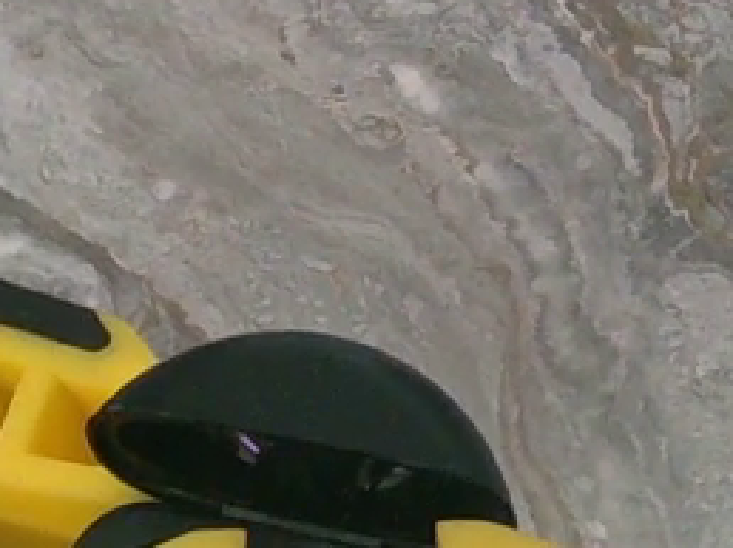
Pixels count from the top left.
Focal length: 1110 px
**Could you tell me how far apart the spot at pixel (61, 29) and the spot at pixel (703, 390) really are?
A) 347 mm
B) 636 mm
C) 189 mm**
A

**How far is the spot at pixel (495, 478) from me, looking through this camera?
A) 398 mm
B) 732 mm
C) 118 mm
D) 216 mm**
C

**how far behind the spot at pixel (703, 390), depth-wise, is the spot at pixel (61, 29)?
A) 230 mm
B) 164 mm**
B

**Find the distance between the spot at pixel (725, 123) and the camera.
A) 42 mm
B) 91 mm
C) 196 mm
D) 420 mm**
D

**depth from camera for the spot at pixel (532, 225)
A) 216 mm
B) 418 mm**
B

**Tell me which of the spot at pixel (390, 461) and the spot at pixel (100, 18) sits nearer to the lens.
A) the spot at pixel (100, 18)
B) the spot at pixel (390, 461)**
B

